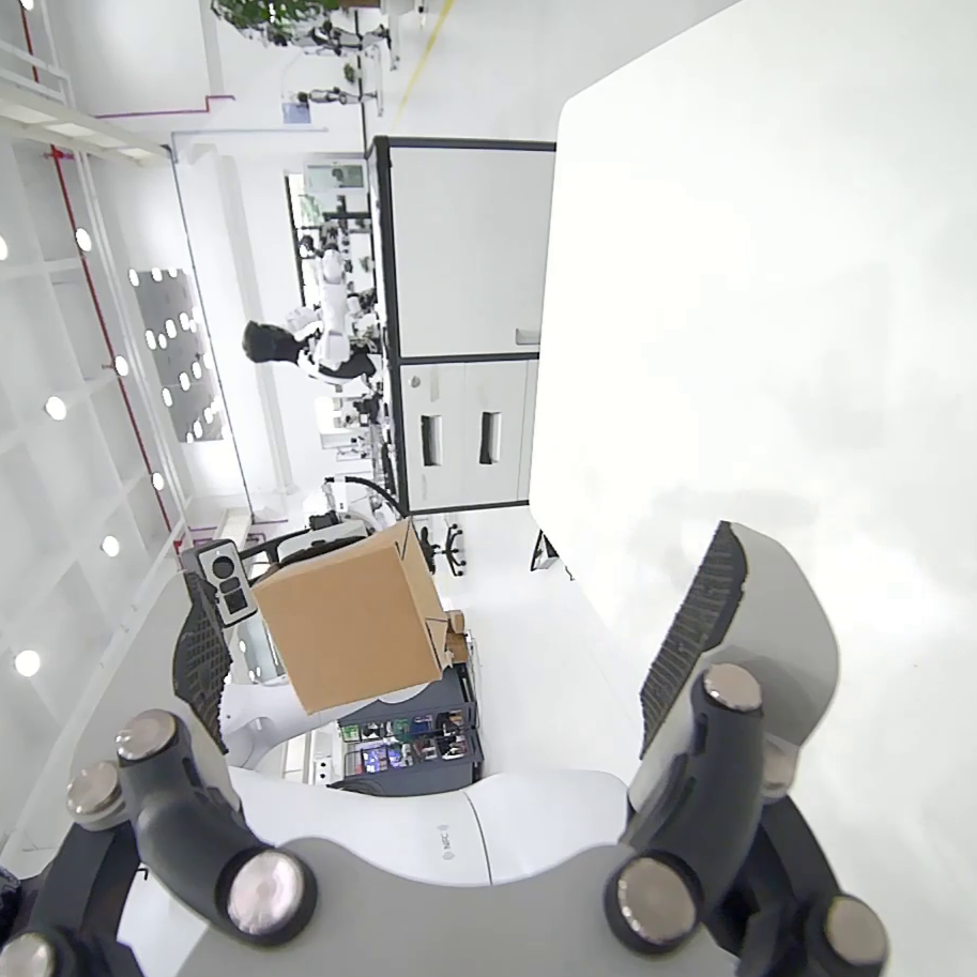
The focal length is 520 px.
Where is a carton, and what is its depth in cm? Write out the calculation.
Location: (349, 624)
Edge pixels: (335, 550), (390, 692)
Size in pixels = √((390 - 335)² + (692 - 550)²) = 152 px
True size ≈ 8.4 cm
Depth = focal length · true size / size in pixels = 520 · 8.4 / 152 = 28.7 cm
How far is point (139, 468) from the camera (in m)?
6.392
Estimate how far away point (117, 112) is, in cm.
523.2
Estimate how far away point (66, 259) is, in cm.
532.3
